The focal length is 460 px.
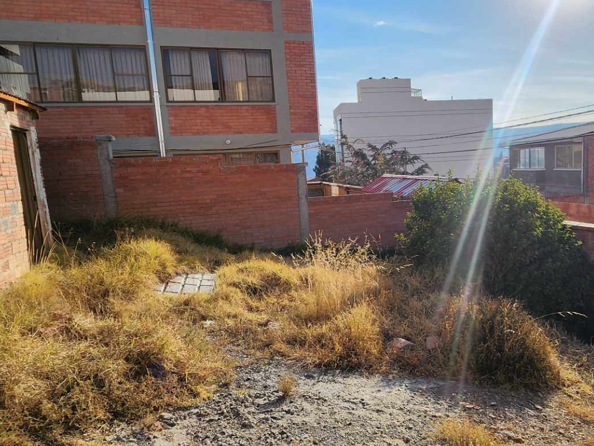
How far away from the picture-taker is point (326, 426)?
134 inches

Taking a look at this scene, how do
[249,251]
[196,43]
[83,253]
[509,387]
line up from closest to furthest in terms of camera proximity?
[509,387] → [83,253] → [249,251] → [196,43]

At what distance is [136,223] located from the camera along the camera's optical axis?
9.94 m

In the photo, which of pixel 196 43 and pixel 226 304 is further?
pixel 196 43

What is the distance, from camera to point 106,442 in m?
3.22

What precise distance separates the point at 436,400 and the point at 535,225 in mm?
3980

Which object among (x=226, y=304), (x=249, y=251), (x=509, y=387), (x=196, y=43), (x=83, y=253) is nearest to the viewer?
(x=509, y=387)

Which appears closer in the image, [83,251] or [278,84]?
[83,251]

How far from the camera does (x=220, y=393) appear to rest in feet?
12.9

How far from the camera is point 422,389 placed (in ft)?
13.0

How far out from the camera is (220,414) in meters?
3.63

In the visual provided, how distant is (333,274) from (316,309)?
1238 millimetres

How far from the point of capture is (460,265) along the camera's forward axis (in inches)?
281

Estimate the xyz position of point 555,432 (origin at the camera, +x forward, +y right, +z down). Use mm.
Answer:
(3272, 2025, 1647)

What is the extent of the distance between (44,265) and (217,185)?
4.51 m

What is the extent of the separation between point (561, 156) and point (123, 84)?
71.6 ft

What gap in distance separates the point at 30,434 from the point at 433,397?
2.91 m

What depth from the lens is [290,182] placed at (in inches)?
440

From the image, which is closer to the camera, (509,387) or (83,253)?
(509,387)

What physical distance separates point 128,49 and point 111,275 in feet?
25.3

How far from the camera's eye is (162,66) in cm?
1213

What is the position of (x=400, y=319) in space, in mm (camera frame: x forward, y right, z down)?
(5413, 1279, 1171)

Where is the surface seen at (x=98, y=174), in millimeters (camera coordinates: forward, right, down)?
(10189, -3926, -977)
